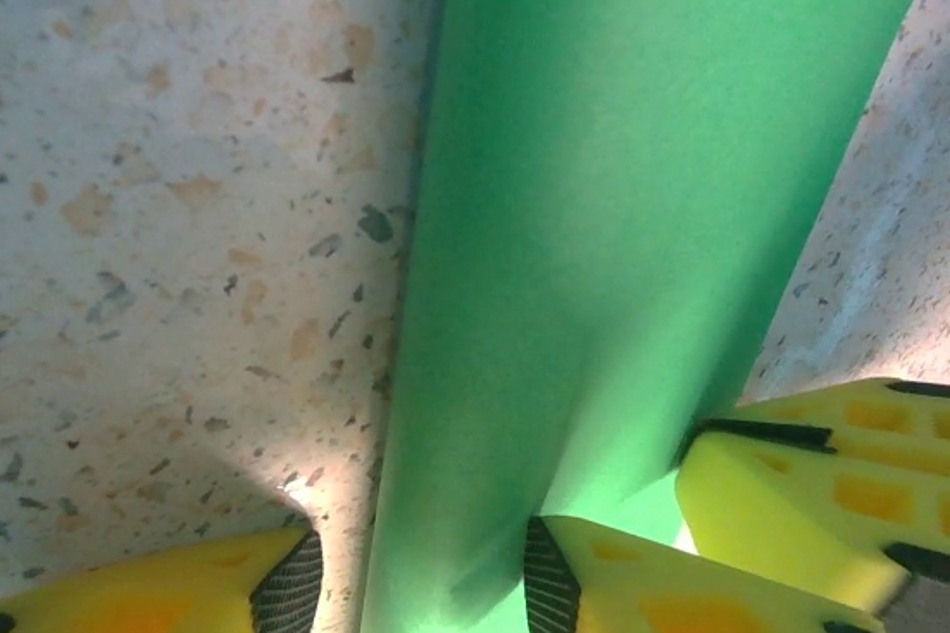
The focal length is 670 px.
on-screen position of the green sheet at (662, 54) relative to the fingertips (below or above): Above
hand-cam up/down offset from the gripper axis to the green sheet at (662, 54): Up: 2.5 inches
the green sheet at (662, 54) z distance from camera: 2.8 inches
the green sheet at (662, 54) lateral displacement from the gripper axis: Right: 1.0 inches
